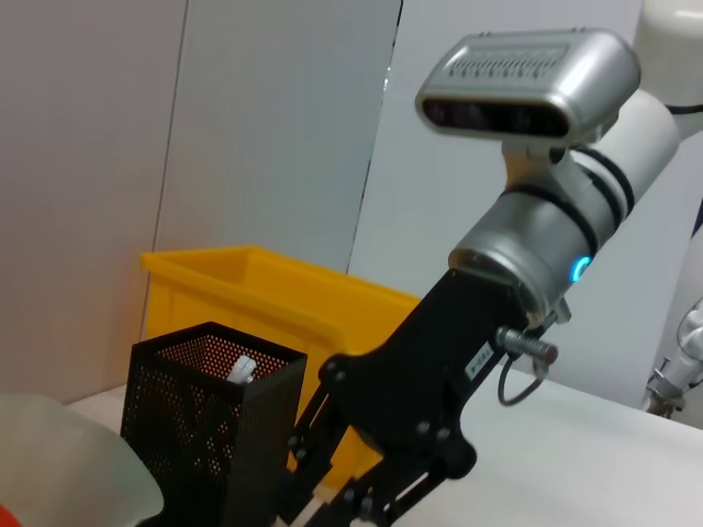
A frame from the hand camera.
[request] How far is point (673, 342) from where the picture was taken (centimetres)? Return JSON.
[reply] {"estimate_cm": 215.2}
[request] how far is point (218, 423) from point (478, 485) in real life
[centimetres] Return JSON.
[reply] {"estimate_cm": 25.9}
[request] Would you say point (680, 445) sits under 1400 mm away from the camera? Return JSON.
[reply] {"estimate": true}
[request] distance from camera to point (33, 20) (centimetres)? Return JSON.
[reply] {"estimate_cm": 40.7}
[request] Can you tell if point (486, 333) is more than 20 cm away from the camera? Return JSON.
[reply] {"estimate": true}
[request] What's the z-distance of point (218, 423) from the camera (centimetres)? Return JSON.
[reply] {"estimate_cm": 33.8}
